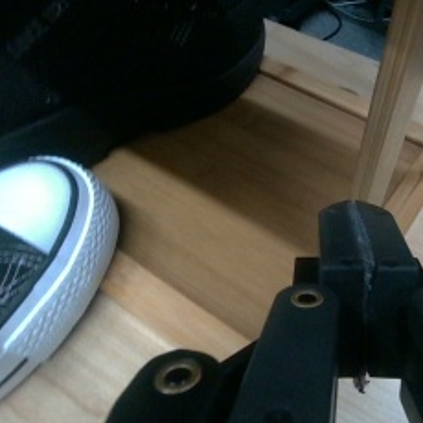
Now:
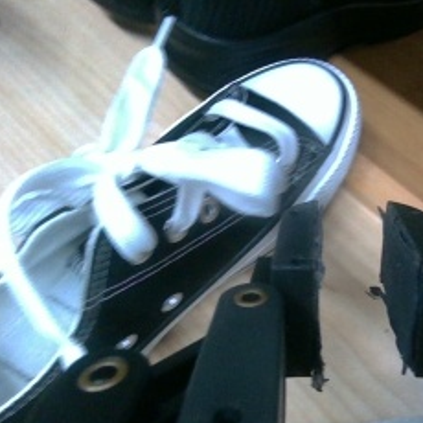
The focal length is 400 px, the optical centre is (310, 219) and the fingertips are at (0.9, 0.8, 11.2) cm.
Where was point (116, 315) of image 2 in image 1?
out of view
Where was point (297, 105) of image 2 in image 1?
[4, 215]
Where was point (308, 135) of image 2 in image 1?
[14, 247]
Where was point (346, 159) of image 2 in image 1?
[83, 267]
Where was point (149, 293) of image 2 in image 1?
out of view
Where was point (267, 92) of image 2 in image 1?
out of view
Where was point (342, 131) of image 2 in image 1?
[72, 236]
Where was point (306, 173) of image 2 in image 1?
[13, 294]
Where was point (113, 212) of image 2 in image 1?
out of view
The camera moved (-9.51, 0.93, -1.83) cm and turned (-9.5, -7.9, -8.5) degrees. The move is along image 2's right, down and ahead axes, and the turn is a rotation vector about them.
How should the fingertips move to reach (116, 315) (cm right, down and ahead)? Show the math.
In image 1: out of view, so can't triangulate
Depth by eye: about 13.9 cm
Right of the camera = (x - centre x) * depth / focal length = (116 - 310) * 13.9 / 400 = -6.7 cm
Down from the camera = (y - centre y) * depth / focal length = (315 - 219) * 13.9 / 400 = 3.3 cm
From the fingertips = (right, down, depth) - fingertips = (-6.7, 3.3, 13.9) - (0.9, 0.8, 11.2) = (-7.6, 2.5, 2.7) cm
If I closed now, would that point be between the fingertips? no
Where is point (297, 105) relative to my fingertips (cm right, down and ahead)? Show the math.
In image 1: (4, 215)
Lens distortion: small
Without the rotation = (4, 215) rotated by (9.5, 7.9, 8.5) degrees = (86, 113)
Shift in x = 86 - 297 = -211 px
Pixels from centre = 86 - 310 = -224 px
Depth = (focal length * move right - pixels from centre * move ahead) / shift = (400 * (-9.51) - (-224) * (-1.83)) / (-211) = (-3804 - 409.92) / (-211) = -4213.92 / (-211) = 20.0 cm
Right of the camera = (x - centre x) * depth / focal length = (297 - 310) * 20.0 / 400 = -0.7 cm
Down from the camera = (y - centre y) * depth / focal length = (105 - 219) * 20.0 / 400 = -5.7 cm
From the fingertips = (right, down, depth) - fingertips = (-0.7, -5.7, 20.0) - (0.9, 0.8, 11.2) = (-1.6, -6.5, 8.8) cm
If I closed now, would that point be between the fingertips? no
